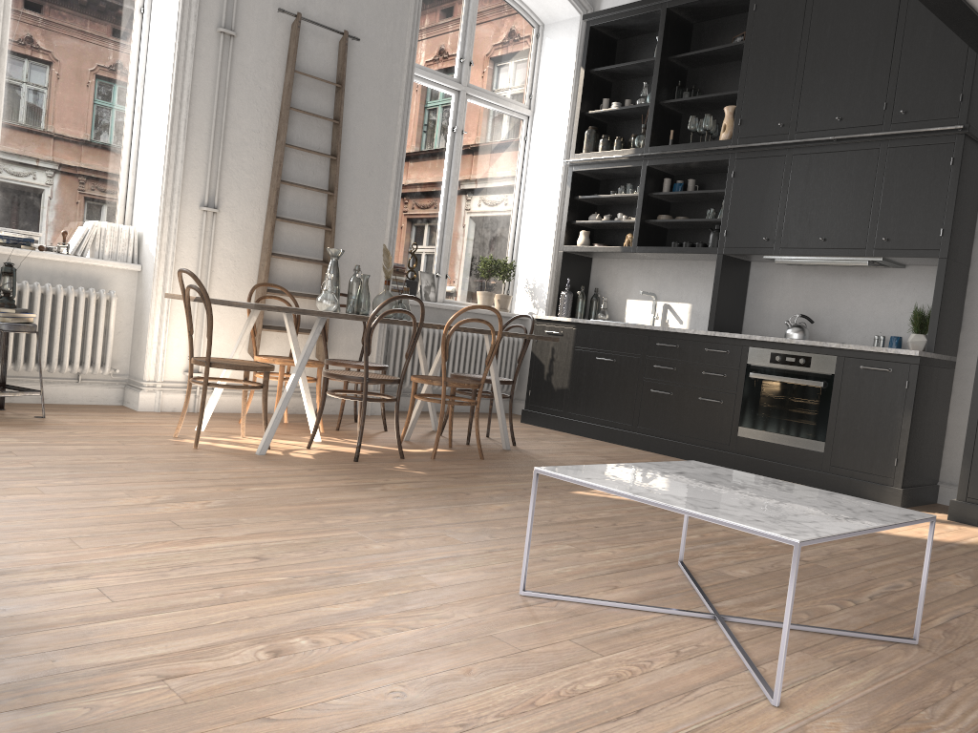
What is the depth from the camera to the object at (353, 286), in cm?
518.6
